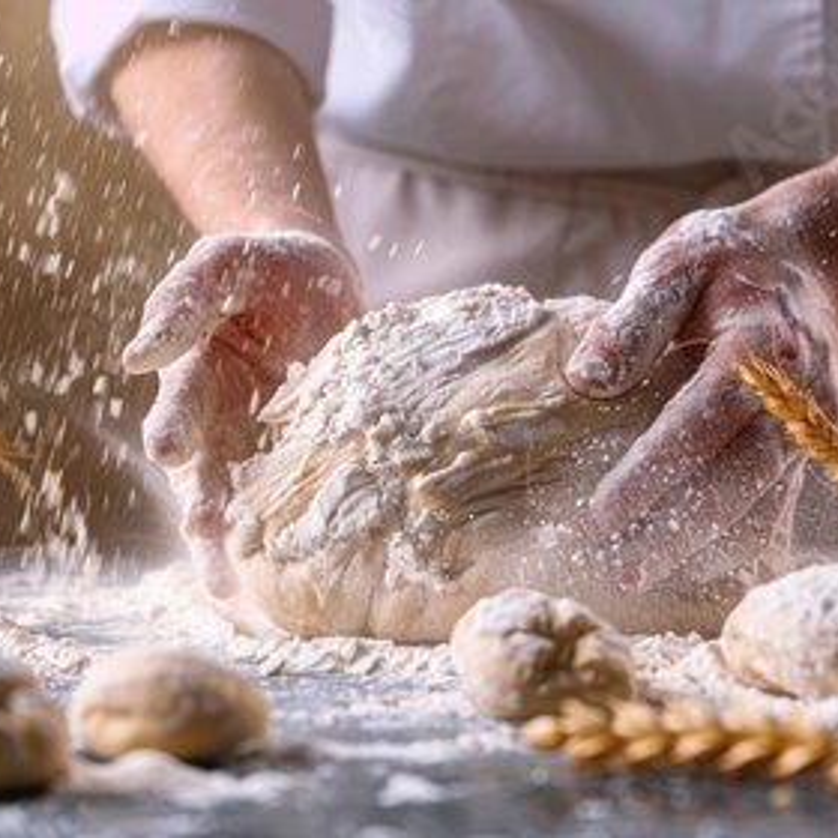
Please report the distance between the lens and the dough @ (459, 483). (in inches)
roughly 50.2 in
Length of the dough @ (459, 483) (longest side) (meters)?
roughly 0.243 m
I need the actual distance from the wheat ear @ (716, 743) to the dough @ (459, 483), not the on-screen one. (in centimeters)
roughly 35.6 cm
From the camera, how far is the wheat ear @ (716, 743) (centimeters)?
roughly 93.7 cm
